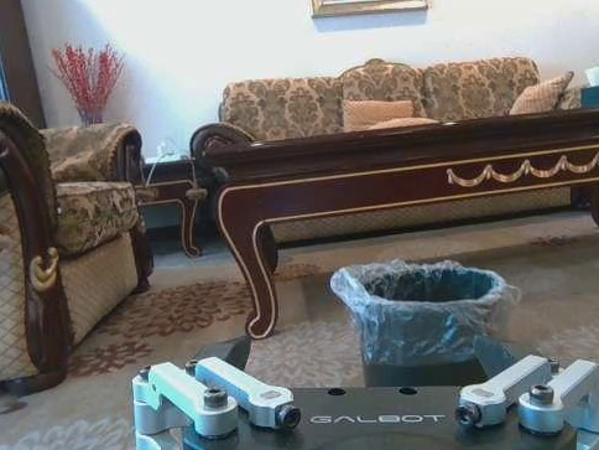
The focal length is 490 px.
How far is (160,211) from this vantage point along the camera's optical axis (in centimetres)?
314.7

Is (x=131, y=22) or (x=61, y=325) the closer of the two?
(x=61, y=325)

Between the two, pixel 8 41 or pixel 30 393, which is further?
pixel 8 41

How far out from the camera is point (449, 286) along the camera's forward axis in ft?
2.662

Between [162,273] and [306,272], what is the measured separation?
0.736 m

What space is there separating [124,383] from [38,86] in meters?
2.748

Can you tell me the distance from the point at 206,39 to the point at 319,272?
2.025 m

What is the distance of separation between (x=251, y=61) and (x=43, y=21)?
1.313 m

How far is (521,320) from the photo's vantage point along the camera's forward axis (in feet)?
3.898

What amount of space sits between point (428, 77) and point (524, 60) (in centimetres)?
64.2

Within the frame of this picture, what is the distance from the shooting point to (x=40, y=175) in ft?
3.954

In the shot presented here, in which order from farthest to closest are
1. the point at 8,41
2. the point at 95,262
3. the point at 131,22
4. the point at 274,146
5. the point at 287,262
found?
the point at 131,22 > the point at 8,41 > the point at 287,262 > the point at 95,262 > the point at 274,146

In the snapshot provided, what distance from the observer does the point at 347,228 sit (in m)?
2.511

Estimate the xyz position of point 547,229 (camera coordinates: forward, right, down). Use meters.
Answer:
(2.189, 1.158, 0.023)

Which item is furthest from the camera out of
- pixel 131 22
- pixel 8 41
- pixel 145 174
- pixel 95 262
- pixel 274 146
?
pixel 131 22

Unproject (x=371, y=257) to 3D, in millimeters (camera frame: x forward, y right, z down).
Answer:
(2095, 315, 140)

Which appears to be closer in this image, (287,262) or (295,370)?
(295,370)

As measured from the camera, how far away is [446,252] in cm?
201.1

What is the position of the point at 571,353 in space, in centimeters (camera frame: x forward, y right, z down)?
(97.3, 57.0, 27.0)

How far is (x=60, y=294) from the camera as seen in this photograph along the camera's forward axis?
1.222 metres

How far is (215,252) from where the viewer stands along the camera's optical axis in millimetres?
2653

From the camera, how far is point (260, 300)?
1302mm

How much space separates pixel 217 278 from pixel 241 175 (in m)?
0.910
